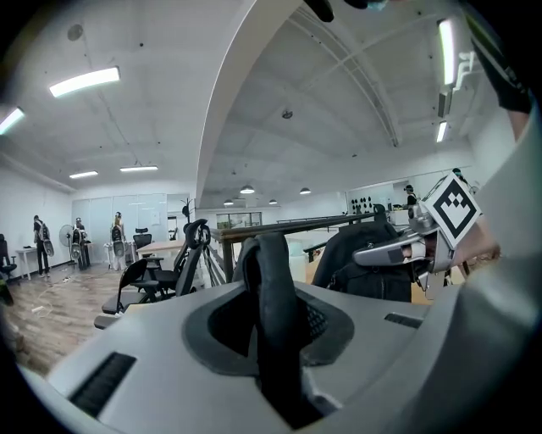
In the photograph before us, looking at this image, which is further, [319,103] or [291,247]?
[319,103]

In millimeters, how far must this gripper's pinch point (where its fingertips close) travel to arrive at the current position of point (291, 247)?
464

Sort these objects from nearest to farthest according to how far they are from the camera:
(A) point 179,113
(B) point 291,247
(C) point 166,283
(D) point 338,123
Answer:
(B) point 291,247 → (C) point 166,283 → (A) point 179,113 → (D) point 338,123

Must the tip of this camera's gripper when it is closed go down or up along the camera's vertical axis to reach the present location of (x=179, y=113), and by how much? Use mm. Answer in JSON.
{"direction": "up", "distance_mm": 2508}

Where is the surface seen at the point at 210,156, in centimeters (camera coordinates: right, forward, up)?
(-101.2, 191.4, 102.0)

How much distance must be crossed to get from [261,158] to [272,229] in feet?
16.31

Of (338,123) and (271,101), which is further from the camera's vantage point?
(338,123)

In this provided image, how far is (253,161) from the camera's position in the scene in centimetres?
516.0

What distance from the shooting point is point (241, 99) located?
2235 mm

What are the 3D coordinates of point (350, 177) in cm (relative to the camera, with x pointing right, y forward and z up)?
(397.3, 565.3, 197.6)

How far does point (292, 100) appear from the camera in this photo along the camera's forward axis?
2.37 meters

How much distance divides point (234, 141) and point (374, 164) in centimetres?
603.2

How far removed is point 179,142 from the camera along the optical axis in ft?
10.29

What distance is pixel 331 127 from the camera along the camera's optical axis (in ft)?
10.96

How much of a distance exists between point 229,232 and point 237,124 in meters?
3.60

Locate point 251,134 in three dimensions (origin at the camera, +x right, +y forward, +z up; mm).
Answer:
(-609, 3533, 2563)

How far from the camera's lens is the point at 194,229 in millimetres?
666

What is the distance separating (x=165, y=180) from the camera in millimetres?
3999

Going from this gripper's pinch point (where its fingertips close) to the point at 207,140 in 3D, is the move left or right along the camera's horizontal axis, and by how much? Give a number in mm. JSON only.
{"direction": "left", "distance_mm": 872}

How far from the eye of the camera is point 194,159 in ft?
13.75

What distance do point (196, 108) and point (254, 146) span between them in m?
2.31

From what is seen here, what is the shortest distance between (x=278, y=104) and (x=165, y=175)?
4.65m

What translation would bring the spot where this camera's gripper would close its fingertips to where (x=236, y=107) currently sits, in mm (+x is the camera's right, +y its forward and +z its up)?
(-817, 2322, 2665)

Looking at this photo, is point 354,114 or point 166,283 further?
point 354,114

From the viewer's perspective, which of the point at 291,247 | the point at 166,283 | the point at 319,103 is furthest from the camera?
the point at 319,103

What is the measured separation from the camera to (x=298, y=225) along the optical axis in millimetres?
974

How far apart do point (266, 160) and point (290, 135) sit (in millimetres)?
1746
